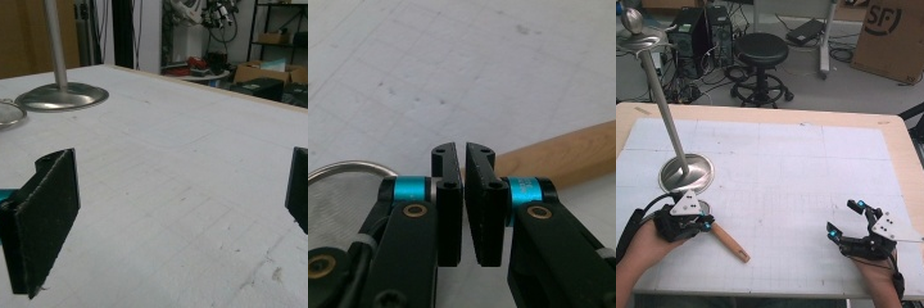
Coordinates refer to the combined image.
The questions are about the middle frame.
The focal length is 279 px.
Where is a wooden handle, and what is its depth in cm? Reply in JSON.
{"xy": [605, 145], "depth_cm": 12.2}
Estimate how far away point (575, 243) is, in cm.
5.3
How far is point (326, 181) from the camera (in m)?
0.139
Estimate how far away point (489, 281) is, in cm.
11.4
